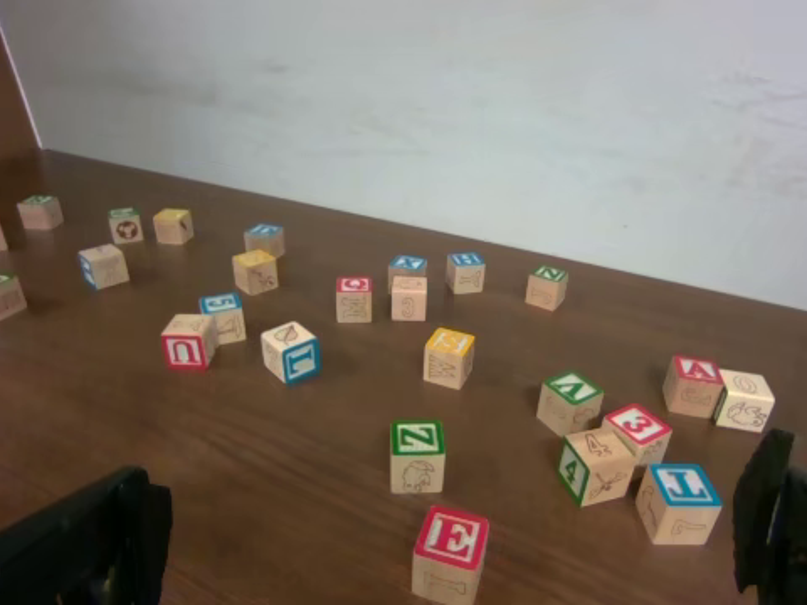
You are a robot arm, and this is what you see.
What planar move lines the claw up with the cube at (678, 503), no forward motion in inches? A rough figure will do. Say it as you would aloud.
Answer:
five inches right; six inches down
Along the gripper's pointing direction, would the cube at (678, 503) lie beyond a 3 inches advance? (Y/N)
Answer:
Y
